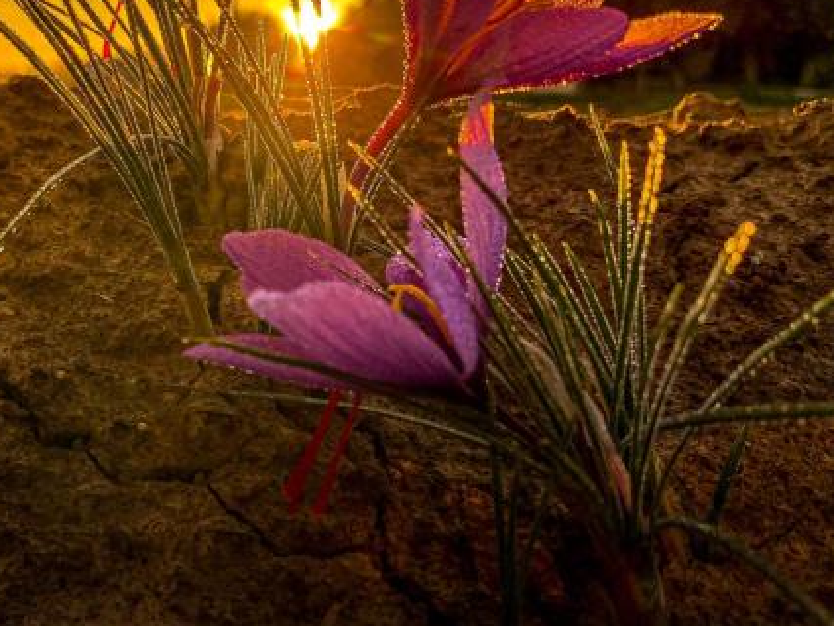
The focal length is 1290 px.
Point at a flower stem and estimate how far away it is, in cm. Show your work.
Position in the image: (374, 154)
Endpoints: (341, 231), (406, 95)
Size in the image = sqrt((406 - 341)**2 + (231 - 95)**2) = 151 px
Real size ~ 2.8 cm
Distance from the camera = focal length * real size / size in the image = 1290 * 2.8 / 151 = 23.9 cm
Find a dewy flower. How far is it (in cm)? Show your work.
Position in the image: (372, 313)
Endpoints: (270, 376), (502, 215)
Size in the image = sqrt((502 - 270)**2 + (376 - 215)**2) = 282 px
Real size ~ 4.3 cm
Distance from the camera = focal length * real size / size in the image = 1290 * 4.3 / 282 = 19.7 cm
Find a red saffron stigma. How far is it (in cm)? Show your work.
Position in the image: (309, 455)
Endpoints: (288, 510), (339, 390)
Size in the image = sqrt((339 - 288)**2 + (510 - 390)**2) = 130 px
Real size ~ 2.1 cm
Distance from the camera = focal length * real size / size in the image = 1290 * 2.1 / 130 = 20.8 cm
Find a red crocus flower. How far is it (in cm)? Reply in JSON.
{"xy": [504, 2], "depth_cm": 22.1}
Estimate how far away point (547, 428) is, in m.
0.21
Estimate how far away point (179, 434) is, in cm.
27.9
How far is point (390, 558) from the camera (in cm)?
24.9
